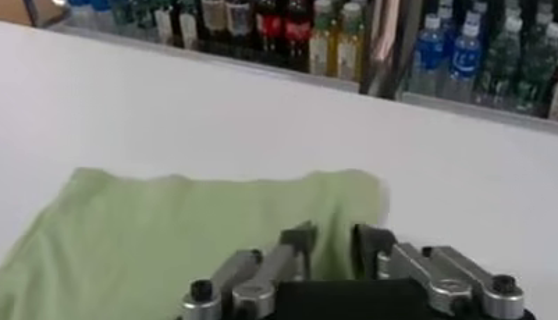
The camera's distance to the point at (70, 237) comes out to 24 centimeters.
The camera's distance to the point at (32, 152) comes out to 29 centimeters.
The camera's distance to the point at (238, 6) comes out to 112 centimeters.
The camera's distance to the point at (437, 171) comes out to 26 centimeters.
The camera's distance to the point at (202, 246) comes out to 23 centimeters.
